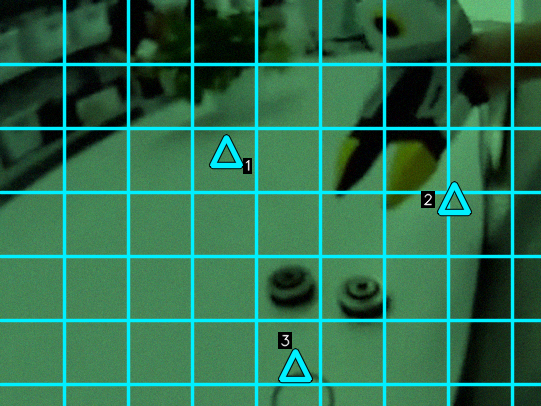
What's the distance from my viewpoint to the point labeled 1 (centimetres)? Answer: 71.7 centimetres.
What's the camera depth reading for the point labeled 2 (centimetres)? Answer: 40.6 centimetres.
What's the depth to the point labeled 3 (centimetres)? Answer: 25.0 centimetres.
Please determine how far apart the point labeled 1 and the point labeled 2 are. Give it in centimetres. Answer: 44.9 centimetres.
